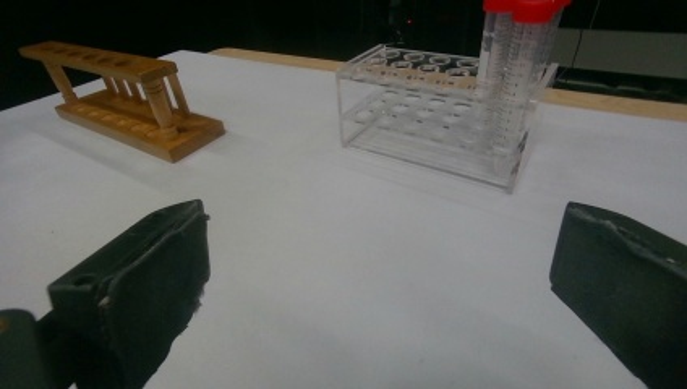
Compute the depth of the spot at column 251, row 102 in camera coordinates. 43.7 centimeters, roughly.
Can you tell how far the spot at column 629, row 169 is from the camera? It's roughly 27.3 centimeters from the lens.
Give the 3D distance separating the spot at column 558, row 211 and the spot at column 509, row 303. approx 9.3 centimeters
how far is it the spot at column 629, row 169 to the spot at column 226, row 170 33.2 centimeters
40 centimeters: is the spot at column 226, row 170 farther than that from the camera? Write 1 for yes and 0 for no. 0
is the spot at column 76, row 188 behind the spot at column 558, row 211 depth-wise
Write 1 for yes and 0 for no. 1
